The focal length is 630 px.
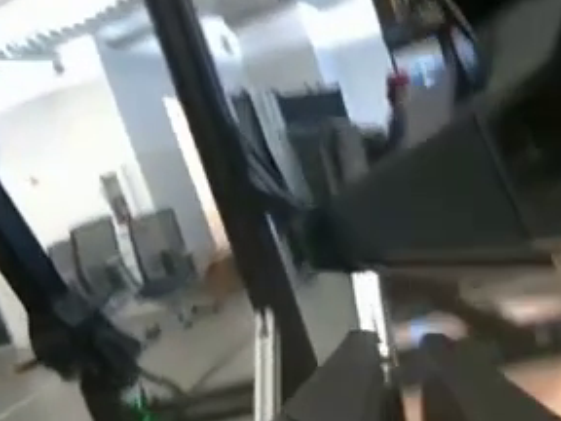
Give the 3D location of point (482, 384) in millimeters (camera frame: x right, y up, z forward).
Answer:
(27, -23, 80)

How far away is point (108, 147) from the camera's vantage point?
4.641 m

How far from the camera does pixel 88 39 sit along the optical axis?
15.258 feet

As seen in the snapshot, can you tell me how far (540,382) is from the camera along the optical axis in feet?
1.580

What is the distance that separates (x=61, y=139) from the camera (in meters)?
4.654

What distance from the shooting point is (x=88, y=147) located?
4.648 meters

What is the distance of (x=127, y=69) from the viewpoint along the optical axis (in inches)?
185.88

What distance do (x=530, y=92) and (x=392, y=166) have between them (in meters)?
0.034

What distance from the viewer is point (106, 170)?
15.207 ft

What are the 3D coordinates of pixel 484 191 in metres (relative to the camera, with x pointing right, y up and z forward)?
(0.044, 0.004, 0.132)

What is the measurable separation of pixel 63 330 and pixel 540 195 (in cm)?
62.5

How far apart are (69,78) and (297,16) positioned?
1.665m

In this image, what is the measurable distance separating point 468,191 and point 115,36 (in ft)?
16.057

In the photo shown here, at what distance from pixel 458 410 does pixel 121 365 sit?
683 mm

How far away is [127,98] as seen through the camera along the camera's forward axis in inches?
185.05

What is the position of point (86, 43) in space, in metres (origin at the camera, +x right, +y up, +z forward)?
(-1.338, 1.156, 4.654)

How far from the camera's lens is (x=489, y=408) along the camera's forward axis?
0.240 feet

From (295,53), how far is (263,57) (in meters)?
0.225
